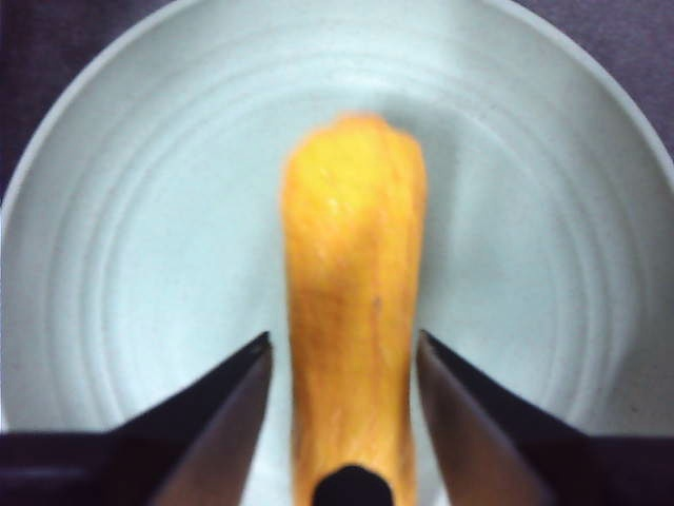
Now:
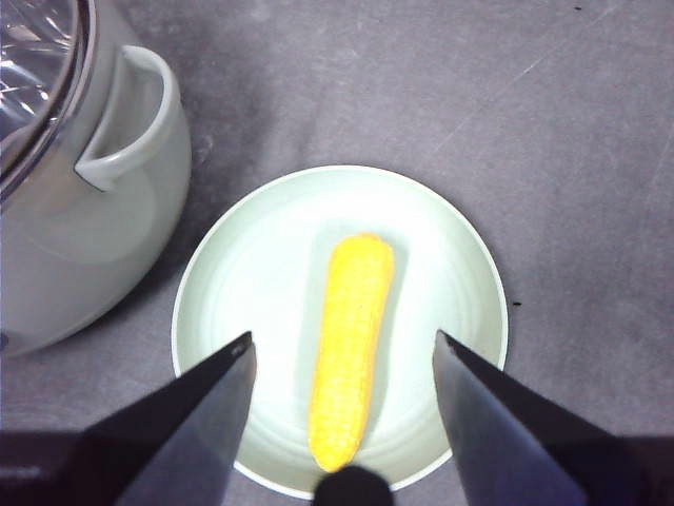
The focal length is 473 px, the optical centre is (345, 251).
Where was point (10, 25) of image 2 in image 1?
out of view
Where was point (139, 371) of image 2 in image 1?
out of view
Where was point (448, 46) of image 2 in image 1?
out of view
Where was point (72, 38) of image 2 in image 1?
out of view
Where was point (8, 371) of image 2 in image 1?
out of view
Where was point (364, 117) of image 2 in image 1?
out of view
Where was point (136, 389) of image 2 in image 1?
out of view
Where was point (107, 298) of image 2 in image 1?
out of view
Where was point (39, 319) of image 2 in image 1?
out of view
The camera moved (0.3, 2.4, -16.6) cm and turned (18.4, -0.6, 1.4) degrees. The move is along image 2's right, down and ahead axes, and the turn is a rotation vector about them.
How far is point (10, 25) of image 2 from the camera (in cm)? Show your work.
In image 1: out of view, so can't triangulate
Estimated depth ≈ 30.4 cm
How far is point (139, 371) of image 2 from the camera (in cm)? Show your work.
In image 1: out of view, so can't triangulate
Estimated depth ≈ 31.1 cm
